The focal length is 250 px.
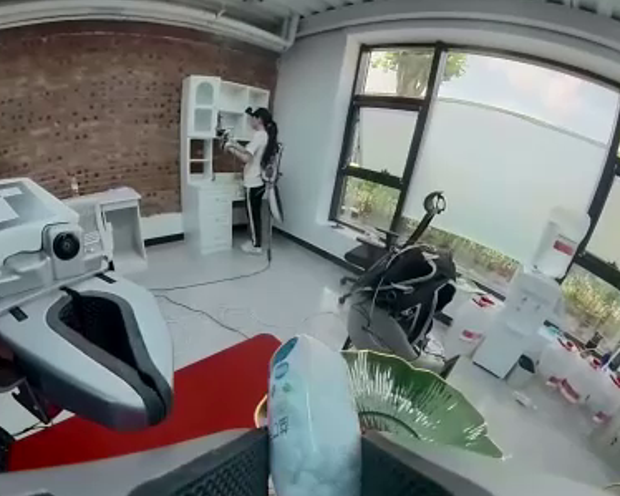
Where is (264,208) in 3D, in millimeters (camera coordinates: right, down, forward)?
(-541, -482, 3037)

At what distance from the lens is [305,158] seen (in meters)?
3.31

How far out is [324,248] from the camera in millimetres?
3293

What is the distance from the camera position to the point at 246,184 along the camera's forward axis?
2810 mm

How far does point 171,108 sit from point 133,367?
11.431 ft

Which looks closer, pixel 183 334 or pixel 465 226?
pixel 183 334

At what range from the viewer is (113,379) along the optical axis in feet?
0.27

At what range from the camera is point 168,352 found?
0.11 meters

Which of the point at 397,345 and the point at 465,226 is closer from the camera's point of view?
the point at 397,345

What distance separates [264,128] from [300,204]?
1.12m

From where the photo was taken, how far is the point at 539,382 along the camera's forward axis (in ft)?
4.55

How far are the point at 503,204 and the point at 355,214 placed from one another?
173.1 cm

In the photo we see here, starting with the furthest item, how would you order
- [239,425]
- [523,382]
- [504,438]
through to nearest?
[523,382] → [504,438] → [239,425]

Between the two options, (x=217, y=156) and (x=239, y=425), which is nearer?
(x=239, y=425)

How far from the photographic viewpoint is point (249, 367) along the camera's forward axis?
1.609 feet

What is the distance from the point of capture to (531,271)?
1431 mm

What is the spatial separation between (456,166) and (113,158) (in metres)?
3.60

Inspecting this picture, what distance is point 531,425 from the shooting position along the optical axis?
3.619ft

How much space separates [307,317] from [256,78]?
325.0cm

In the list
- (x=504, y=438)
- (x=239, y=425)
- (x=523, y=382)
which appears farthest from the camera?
(x=523, y=382)

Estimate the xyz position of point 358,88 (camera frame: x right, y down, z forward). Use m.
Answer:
(0.575, -1.976, 2.941)

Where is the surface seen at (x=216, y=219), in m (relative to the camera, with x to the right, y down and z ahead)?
(-1.083, -0.351, 2.887)

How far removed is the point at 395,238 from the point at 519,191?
129.1cm
